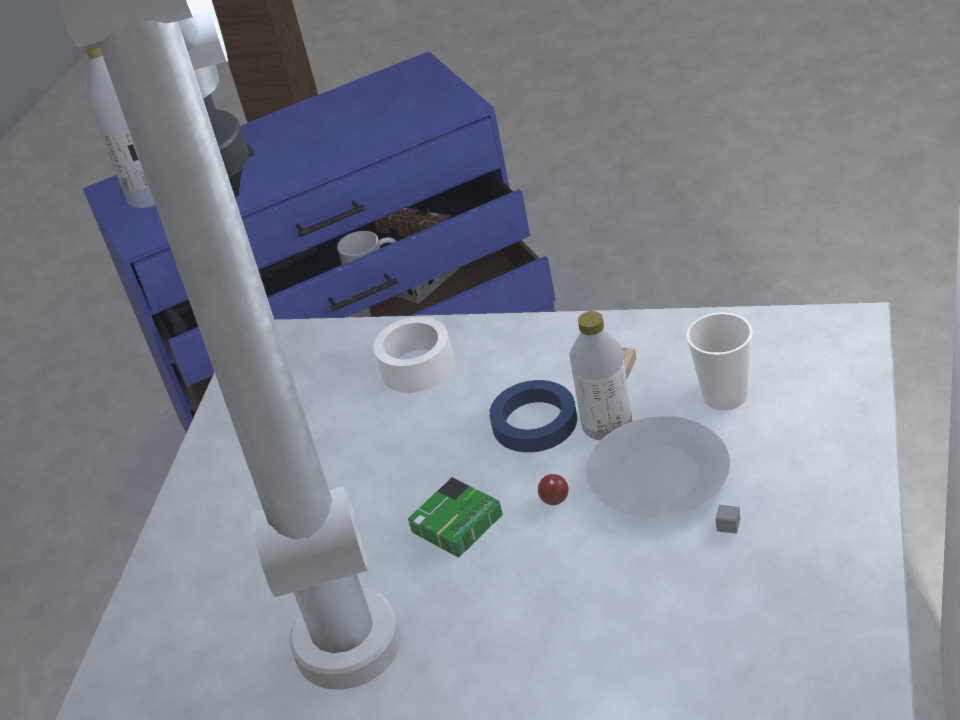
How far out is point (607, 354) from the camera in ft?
5.692

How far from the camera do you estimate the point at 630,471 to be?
175.7 cm

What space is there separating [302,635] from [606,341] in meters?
0.494

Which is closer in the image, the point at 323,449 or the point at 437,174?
the point at 323,449

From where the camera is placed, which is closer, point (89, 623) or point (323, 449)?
point (323, 449)

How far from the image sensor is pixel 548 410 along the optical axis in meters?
1.872

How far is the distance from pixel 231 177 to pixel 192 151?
0.406 meters

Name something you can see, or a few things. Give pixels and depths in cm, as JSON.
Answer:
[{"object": "bottle", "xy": [599, 378], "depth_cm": 174.5}, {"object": "plate", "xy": [658, 466], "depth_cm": 175.5}]

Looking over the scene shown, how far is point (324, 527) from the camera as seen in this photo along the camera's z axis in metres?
1.476

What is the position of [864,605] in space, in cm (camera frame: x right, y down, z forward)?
(41.1, 26.2, 155.0)

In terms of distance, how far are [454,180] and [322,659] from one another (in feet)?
4.519

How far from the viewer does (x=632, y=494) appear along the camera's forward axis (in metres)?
1.727

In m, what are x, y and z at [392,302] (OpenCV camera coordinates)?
(-0.176, -0.116, 2.926)

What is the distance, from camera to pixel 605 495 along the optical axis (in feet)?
5.632

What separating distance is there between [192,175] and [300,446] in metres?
0.303

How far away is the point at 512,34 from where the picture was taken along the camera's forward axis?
4.245m

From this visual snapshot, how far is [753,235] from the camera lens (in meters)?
3.304

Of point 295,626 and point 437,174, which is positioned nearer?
point 295,626
